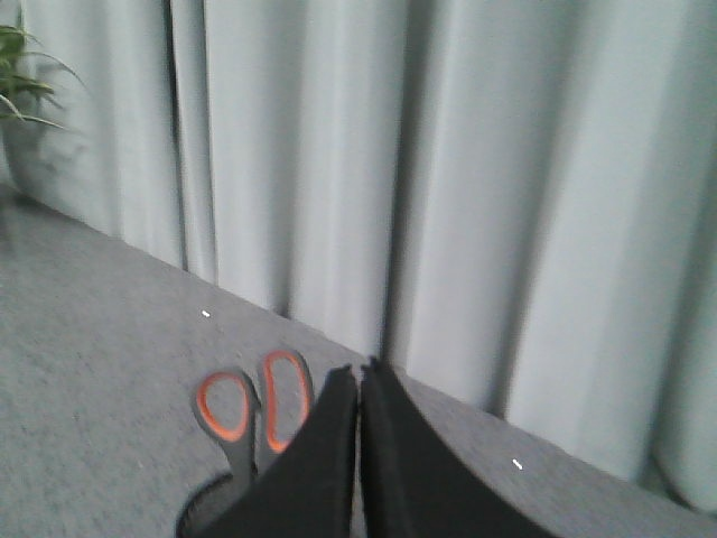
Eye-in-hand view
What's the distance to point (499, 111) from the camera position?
From where the picture was taken, point (499, 111) is about 0.459 m away.
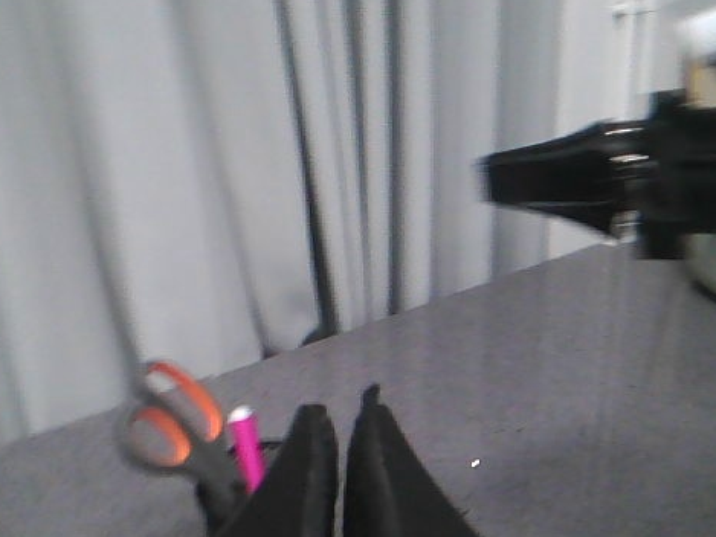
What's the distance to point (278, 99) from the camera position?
From where the picture was taken, point (278, 99) is about 0.721 m away.
